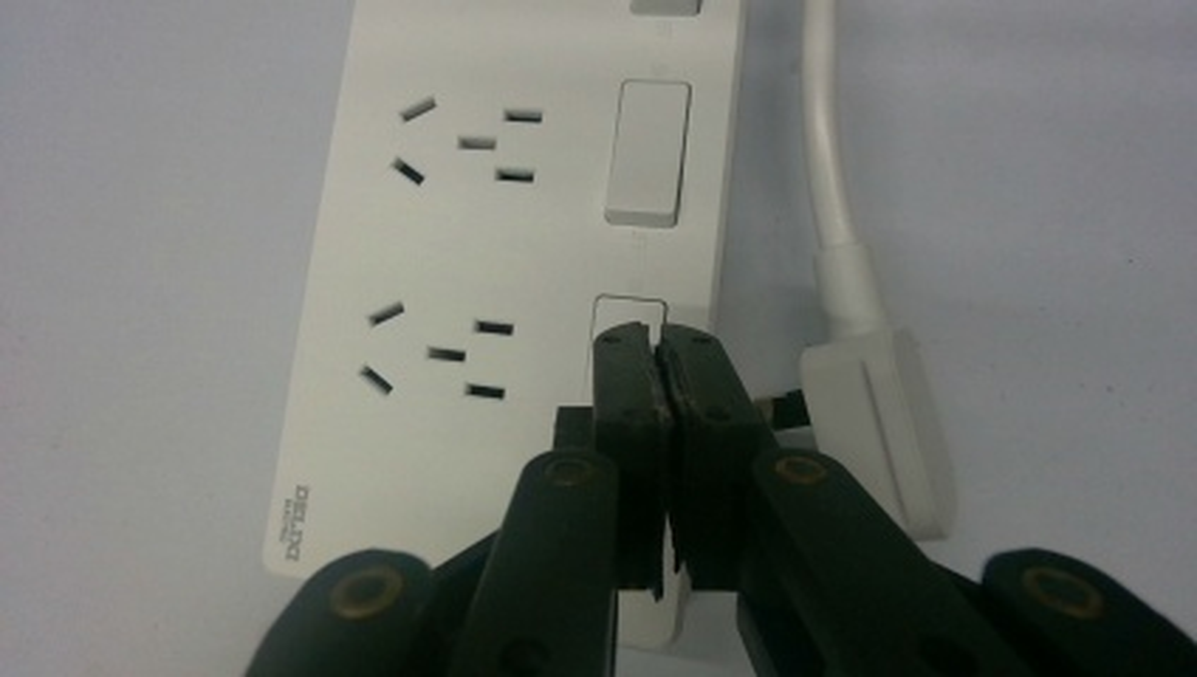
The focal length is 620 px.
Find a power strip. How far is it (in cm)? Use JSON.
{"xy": [520, 224], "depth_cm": 12.3}
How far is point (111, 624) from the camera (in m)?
0.153
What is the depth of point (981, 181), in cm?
13.4
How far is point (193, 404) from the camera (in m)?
0.157
